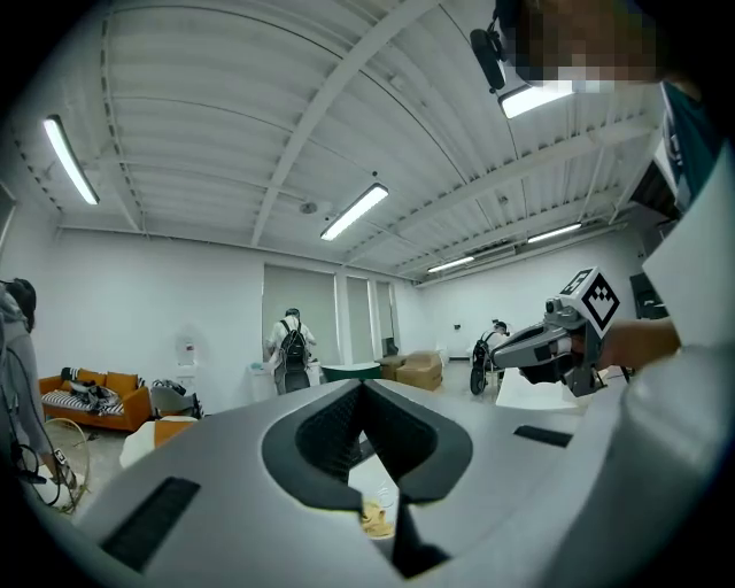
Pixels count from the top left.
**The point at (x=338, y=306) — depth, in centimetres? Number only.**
388.1

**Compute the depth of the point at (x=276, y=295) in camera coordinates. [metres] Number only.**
3.027

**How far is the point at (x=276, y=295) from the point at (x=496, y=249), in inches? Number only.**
194.2

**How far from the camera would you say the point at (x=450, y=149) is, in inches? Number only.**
55.1

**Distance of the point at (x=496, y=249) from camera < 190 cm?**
no

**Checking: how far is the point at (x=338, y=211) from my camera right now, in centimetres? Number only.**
234.1

